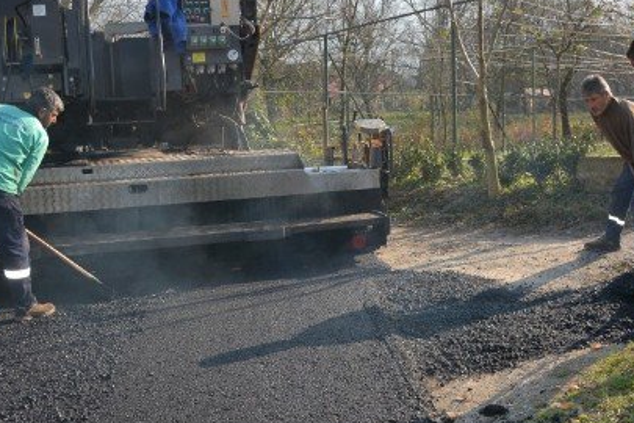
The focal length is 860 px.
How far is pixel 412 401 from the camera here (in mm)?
3861

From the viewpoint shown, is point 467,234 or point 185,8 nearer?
point 185,8

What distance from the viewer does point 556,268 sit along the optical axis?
6.27m

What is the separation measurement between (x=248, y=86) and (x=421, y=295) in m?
2.42

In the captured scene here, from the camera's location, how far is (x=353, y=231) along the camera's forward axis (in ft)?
21.9

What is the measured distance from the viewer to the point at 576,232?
759 cm

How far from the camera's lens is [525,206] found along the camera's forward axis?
8497 mm

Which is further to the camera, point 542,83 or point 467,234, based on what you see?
point 542,83

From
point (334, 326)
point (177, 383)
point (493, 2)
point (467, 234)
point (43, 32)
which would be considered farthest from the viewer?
point (493, 2)

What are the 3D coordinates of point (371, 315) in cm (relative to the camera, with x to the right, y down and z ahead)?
(33, 62, 518)

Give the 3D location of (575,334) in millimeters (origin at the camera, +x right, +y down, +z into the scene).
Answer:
(1382, 656, 4644)

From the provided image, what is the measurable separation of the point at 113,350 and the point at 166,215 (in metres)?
1.66

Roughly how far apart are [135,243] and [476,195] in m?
4.43

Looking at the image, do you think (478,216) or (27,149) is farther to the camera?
(478,216)

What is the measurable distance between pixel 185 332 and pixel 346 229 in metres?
1.92

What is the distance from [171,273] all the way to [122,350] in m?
1.82

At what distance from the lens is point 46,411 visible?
391cm

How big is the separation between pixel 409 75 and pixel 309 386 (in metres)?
17.3

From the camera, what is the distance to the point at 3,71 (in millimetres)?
6416

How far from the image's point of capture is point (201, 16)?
6.47 meters

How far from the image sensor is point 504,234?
798 centimetres

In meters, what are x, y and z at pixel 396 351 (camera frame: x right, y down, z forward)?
(0.41, 0.72, 4.51)

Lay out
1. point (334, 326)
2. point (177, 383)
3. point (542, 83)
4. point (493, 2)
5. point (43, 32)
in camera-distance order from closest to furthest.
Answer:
point (177, 383) < point (334, 326) < point (43, 32) < point (493, 2) < point (542, 83)
